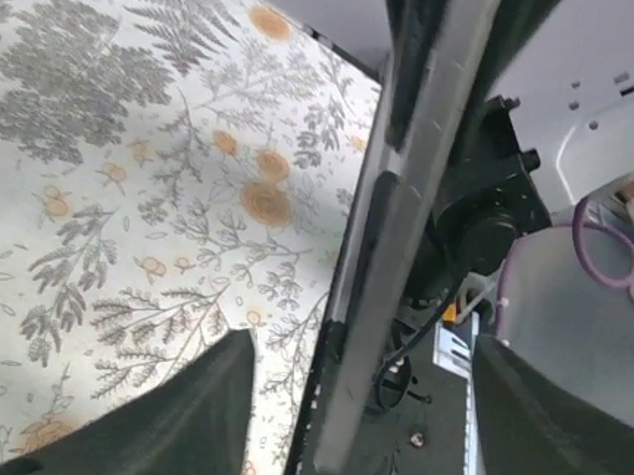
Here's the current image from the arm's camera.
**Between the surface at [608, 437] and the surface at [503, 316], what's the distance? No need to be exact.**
About 46 cm apart.

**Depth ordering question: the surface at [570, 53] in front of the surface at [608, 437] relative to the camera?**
No.

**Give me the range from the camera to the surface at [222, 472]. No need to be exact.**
About 12 cm from the camera.

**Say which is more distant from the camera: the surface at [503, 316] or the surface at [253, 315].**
The surface at [503, 316], it's more distant.

